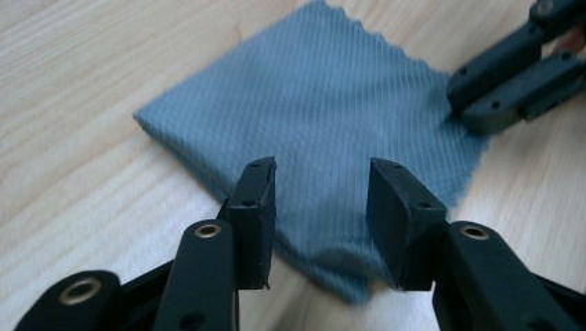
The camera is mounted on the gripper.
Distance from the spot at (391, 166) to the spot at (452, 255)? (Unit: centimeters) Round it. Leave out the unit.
4

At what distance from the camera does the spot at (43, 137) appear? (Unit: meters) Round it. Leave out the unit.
0.13

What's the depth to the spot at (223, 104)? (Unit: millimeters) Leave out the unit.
129

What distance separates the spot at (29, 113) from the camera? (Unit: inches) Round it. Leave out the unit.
5

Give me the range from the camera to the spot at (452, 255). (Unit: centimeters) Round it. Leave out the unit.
6

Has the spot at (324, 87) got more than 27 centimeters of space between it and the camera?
Nope

